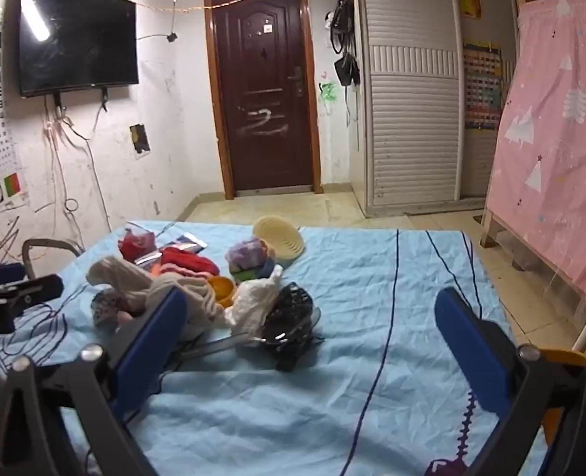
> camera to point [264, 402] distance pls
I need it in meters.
0.19 meters
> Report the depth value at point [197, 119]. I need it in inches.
96 inches
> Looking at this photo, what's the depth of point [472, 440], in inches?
5 inches
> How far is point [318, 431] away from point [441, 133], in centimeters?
216 centimeters
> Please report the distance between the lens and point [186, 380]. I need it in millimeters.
208 millimeters
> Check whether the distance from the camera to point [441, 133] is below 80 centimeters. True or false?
False
